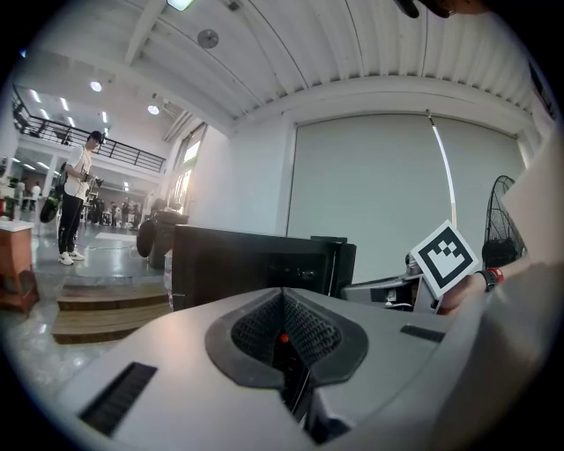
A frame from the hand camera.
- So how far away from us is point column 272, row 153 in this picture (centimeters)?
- About 160.9 centimeters from the camera.
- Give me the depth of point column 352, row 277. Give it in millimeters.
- Roughly 332 millimeters.
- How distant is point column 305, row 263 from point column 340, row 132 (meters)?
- Somewhere around 1.824 meters.
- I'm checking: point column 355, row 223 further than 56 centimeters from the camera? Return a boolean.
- true
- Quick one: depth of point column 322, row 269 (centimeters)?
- Roughly 36.2 centimeters.
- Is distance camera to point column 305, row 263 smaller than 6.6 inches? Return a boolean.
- false
